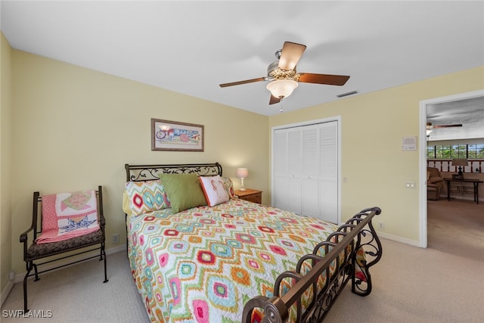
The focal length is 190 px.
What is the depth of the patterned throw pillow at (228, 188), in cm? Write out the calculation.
Opposite edges: (224, 177), (233, 198)
Physical span ≈ 38.0 cm
Apparent span = √((233 - 224)² + (198 - 177)²) = 23 px
Distance = focal length × physical span / apparent span = 190 × 38.0 / 23 = 313.9 cm
